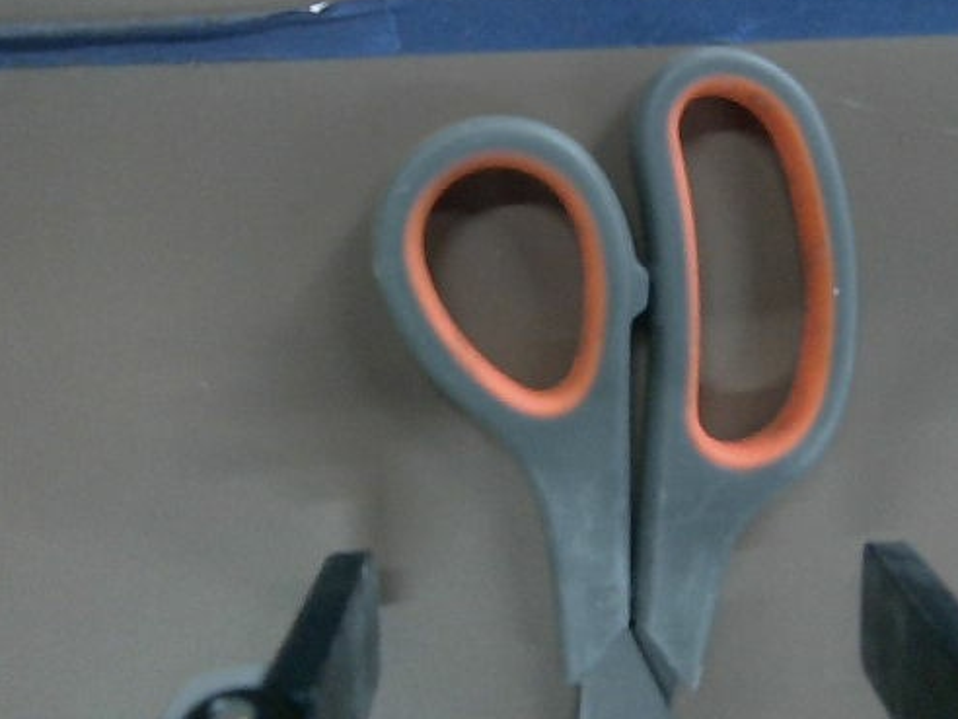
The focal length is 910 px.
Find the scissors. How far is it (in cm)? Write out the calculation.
Position in the image: (641, 548)
Edge pixels: (505, 446), (856, 280)
Size in the image = sqrt((856 - 505)**2 + (446 - 280)**2) = 388 px
True size ~ 6.6 cm
Distance from the camera = focal length * true size / size in the image = 910 * 6.6 / 388 = 15.5 cm
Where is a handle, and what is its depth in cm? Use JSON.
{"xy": [705, 484], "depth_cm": 14.8}
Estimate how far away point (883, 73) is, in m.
0.159
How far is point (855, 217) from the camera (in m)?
0.160
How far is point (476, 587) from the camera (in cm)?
15.6
